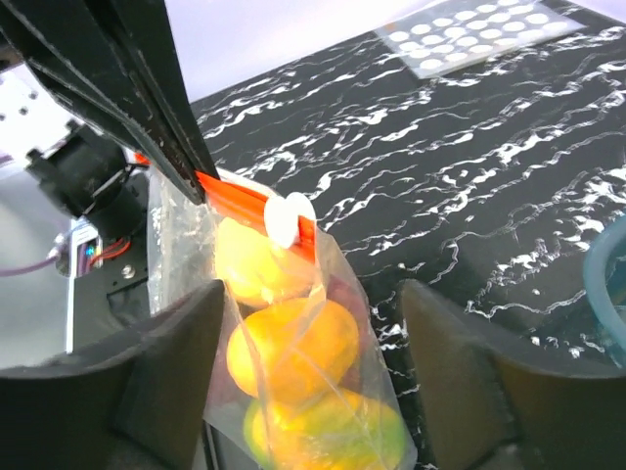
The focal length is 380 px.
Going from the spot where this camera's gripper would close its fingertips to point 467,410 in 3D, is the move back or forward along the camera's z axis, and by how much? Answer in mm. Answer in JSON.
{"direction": "back", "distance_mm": 61}

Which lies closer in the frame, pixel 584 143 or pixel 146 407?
pixel 146 407

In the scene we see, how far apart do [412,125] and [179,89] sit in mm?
439

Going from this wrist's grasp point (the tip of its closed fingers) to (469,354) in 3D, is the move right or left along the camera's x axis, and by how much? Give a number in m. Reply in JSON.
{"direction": "right", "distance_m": 0.036}

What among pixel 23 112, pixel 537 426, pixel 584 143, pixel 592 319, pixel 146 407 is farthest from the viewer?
pixel 584 143

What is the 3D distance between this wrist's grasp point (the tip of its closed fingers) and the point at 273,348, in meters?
0.069

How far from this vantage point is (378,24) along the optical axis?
0.714m

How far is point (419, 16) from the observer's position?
704mm

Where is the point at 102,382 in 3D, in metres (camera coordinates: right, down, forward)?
(-0.037, 0.024, 0.065)

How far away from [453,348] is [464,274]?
0.992 ft

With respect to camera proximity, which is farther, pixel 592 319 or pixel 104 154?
pixel 104 154

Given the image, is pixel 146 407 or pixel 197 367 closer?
pixel 146 407

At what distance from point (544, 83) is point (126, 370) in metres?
0.623

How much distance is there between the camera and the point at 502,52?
1.924 feet

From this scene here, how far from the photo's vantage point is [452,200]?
43.6cm

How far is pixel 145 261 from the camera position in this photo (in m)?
0.459

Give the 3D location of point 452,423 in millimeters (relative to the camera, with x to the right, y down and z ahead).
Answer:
(35, 47, 97)

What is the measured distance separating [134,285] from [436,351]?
1.367ft

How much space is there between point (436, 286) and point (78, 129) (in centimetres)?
39.3

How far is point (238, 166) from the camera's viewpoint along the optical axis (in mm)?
545

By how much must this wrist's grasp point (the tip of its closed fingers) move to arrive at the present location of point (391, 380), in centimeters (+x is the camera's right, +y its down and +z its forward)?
(6.7, 10.3, 18.2)

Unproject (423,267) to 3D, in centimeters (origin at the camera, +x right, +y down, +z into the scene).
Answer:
(10.8, 2.9, 39.2)

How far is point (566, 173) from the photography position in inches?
16.81

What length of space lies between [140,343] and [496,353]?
77 mm

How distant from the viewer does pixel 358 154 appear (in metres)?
0.512

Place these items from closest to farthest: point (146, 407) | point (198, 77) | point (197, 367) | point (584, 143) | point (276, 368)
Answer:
point (146, 407)
point (197, 367)
point (276, 368)
point (584, 143)
point (198, 77)

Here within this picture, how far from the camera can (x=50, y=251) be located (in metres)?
0.512
